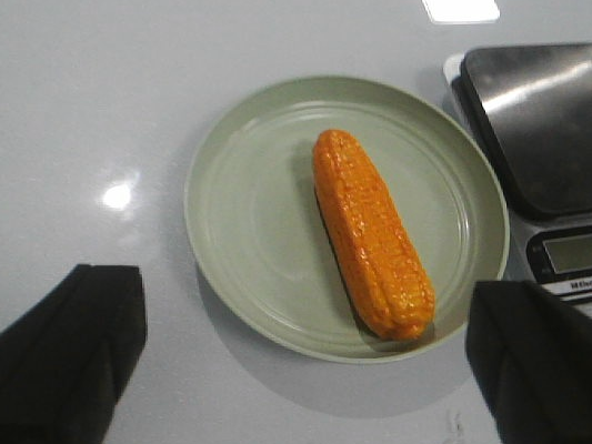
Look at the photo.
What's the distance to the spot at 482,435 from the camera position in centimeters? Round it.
30
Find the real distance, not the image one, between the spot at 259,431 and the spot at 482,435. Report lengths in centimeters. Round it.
12
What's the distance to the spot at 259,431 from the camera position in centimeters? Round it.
29
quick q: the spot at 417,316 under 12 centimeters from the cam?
no
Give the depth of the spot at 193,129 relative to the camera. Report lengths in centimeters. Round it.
37
